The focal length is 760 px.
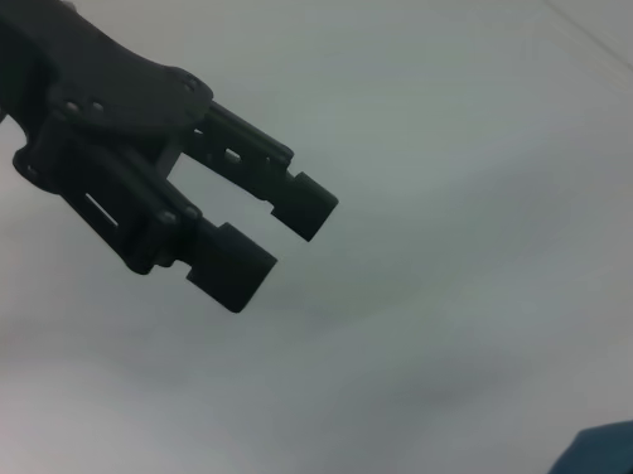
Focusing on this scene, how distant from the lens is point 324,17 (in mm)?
498

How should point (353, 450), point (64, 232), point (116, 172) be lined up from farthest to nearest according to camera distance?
1. point (64, 232)
2. point (353, 450)
3. point (116, 172)

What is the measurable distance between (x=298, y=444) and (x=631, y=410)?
5.22 inches

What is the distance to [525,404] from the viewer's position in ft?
1.005

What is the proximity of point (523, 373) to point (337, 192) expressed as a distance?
0.132 meters

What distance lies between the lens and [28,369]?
12.69 inches

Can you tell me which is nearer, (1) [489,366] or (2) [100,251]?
(1) [489,366]

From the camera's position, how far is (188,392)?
1.011 ft

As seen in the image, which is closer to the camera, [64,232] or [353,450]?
[353,450]

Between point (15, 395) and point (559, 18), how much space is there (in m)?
0.385

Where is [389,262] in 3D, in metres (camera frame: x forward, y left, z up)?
(0.357, -0.034, -0.012)

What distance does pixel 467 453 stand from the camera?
294 millimetres

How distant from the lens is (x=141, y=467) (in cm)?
29.1

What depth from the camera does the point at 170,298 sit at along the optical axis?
0.344 m

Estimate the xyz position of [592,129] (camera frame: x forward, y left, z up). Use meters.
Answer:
(0.419, -0.149, 0.058)

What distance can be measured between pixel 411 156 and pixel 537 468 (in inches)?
7.07

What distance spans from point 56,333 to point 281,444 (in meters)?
0.115

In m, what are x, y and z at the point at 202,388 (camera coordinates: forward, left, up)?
(0.309, 0.046, -0.062)

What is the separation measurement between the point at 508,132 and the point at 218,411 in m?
0.223

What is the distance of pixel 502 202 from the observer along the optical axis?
1.257 ft

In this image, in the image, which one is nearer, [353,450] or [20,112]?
[20,112]

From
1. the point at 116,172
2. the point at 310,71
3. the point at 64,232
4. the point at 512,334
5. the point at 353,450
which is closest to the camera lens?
the point at 116,172

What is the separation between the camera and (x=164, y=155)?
0.258 metres
